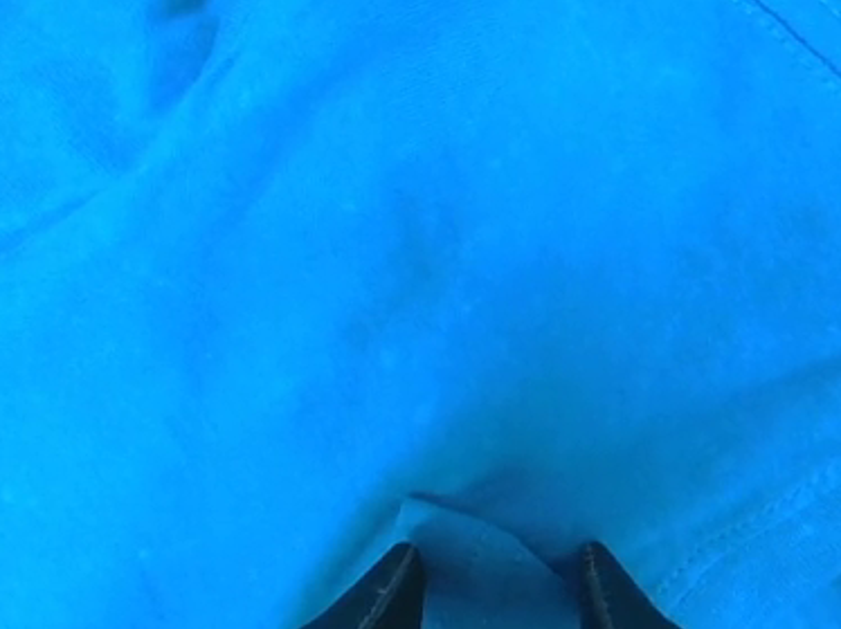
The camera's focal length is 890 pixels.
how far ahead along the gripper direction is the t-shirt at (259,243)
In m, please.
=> ~0.034 meters
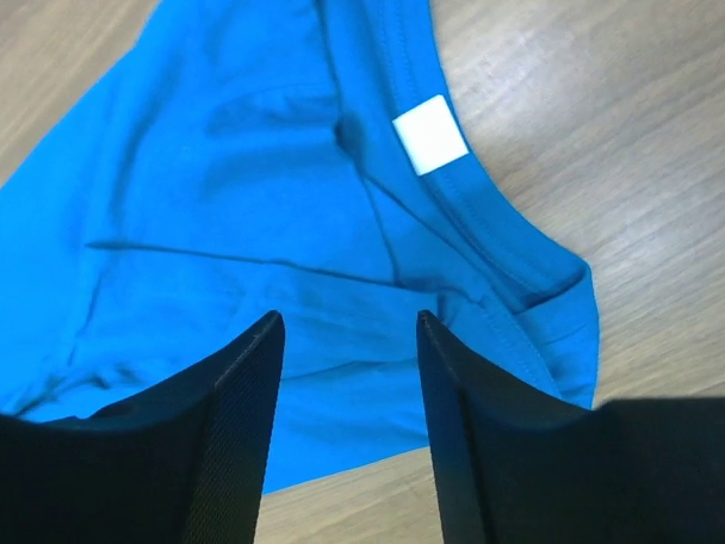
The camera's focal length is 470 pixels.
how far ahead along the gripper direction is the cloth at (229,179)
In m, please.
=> ~0.088 meters
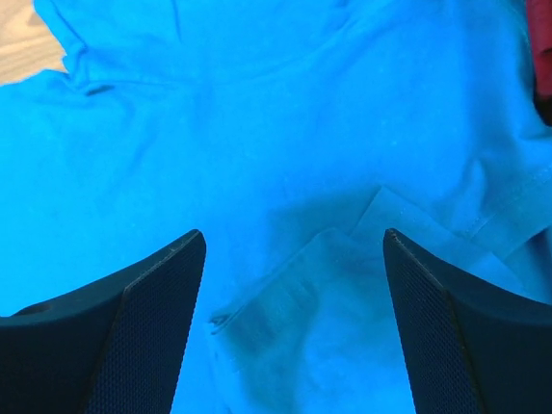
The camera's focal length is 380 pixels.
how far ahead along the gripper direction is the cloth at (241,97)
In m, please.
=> ~0.086 meters
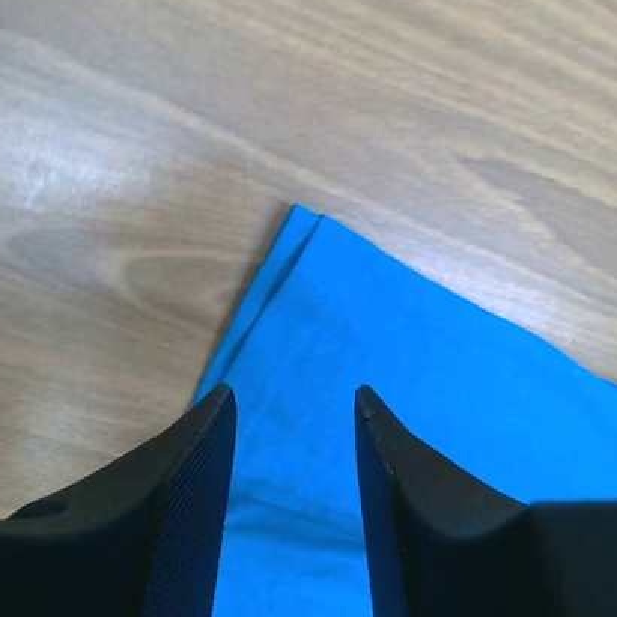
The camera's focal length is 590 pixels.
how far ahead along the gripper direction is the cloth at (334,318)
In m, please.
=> ~0.059 meters
